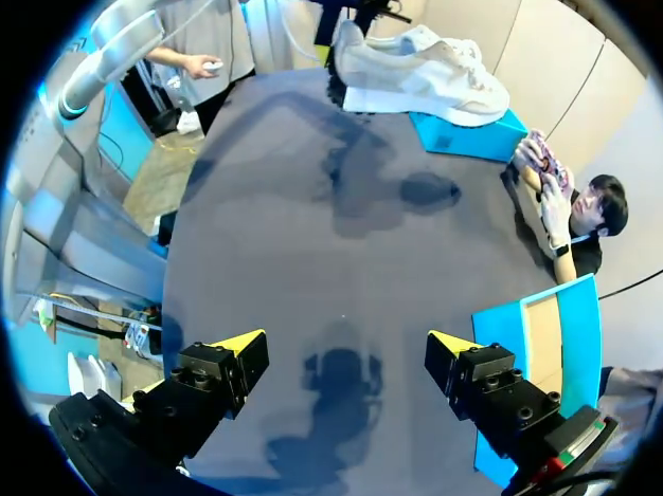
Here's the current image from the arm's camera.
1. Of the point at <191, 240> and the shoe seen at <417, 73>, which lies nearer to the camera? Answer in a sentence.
The shoe seen at <417, 73> is closer.
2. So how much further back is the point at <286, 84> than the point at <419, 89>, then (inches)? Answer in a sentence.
It's 18 inches farther away.
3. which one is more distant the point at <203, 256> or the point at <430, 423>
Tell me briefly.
The point at <203, 256>.
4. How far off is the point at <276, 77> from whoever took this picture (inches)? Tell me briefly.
Roughly 28 inches from the viewpoint.
